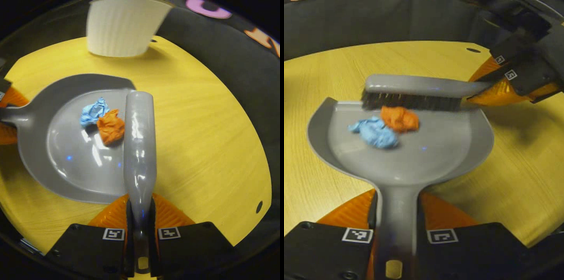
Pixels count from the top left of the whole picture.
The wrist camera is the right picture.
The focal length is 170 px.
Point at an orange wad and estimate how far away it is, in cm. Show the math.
Position in the image: (399, 118)
Edge pixels: (382, 119), (418, 121)
Size in pixels = √((418 - 382)² + (121 - 119)²) = 36 px
Physical size ≈ 4.3 cm
Distance from the camera = focal length · physical size / size in pixels = 170 · 4.3 / 36 = 20.3 cm
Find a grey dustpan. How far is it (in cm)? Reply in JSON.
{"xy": [401, 145], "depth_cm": 19.5}
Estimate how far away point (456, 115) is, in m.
0.229
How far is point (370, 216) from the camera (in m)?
0.095
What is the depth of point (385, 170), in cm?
17.0
